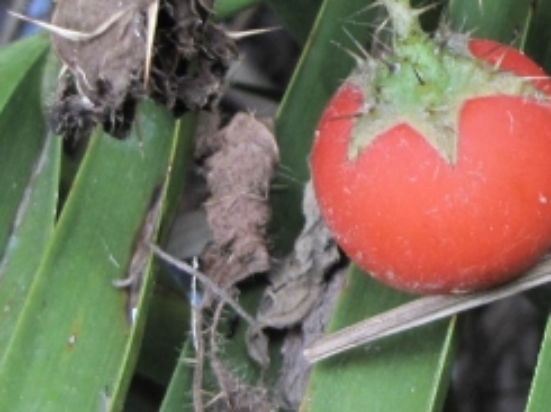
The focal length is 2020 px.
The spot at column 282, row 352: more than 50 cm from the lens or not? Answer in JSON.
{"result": false}
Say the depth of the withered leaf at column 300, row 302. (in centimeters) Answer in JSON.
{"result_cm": 21}
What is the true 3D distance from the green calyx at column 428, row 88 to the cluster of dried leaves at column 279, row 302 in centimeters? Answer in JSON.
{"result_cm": 4}
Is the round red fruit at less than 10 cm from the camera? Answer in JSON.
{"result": false}
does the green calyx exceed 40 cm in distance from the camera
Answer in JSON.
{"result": false}
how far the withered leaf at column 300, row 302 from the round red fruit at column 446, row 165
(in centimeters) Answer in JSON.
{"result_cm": 3}
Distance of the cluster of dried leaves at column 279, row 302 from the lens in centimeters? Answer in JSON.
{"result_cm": 21}
